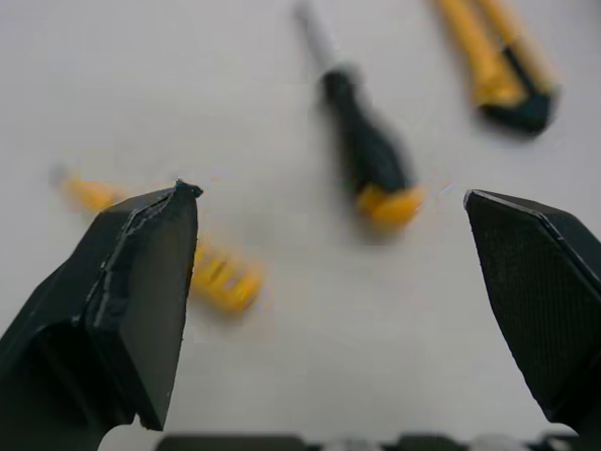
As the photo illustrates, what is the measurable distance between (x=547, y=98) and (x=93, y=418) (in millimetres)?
237

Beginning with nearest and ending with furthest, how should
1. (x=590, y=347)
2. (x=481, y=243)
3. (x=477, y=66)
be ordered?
(x=590, y=347), (x=481, y=243), (x=477, y=66)

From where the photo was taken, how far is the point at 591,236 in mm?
66

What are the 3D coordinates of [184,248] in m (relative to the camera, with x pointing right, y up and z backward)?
(-0.025, -0.005, -0.086)

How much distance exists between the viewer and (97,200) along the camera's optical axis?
0.663 feet

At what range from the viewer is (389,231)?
0.570 ft

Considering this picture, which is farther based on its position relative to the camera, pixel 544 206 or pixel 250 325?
pixel 250 325

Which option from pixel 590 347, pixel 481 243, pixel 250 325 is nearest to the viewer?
pixel 590 347

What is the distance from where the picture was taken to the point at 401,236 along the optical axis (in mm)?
171

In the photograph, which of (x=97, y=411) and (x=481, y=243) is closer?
(x=97, y=411)

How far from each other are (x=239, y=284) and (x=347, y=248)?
0.160 feet

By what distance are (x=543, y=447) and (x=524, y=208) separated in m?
0.041

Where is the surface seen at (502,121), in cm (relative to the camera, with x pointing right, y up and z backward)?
(10.6, 5.4, -20.4)

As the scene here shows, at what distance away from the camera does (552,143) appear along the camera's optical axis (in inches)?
7.63

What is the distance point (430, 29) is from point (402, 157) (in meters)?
0.118

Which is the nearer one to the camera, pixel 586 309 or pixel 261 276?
pixel 586 309

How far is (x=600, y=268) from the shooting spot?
2.33 inches

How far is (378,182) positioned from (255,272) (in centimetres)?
6.7

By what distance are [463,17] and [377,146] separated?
0.425 ft

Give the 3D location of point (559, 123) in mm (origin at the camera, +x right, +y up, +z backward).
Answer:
(134, 53, -200)

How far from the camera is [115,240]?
0.064 meters

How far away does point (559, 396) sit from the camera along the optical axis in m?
0.064

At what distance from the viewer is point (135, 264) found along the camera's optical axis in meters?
0.061
